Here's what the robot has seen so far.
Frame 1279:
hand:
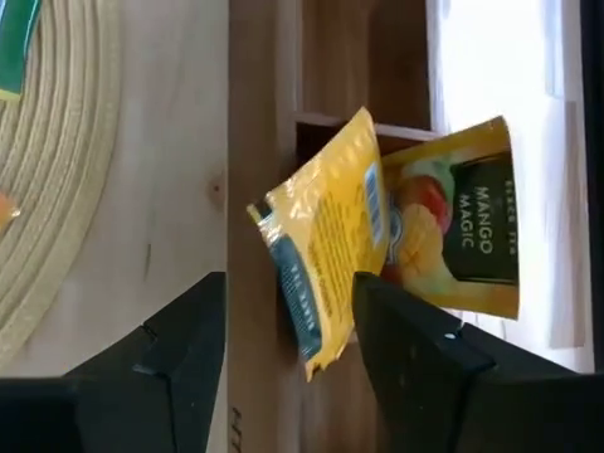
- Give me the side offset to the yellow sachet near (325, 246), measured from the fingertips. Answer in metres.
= right: 0.009
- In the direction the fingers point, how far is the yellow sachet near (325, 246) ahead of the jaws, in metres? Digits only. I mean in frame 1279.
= 0.017
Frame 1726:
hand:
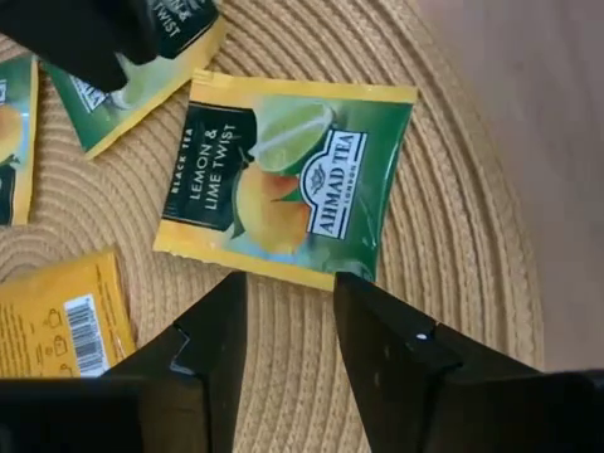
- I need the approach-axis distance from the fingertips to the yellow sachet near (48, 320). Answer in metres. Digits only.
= 0.041
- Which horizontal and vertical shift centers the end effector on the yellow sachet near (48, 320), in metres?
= left: 0.093, then down: 0.034
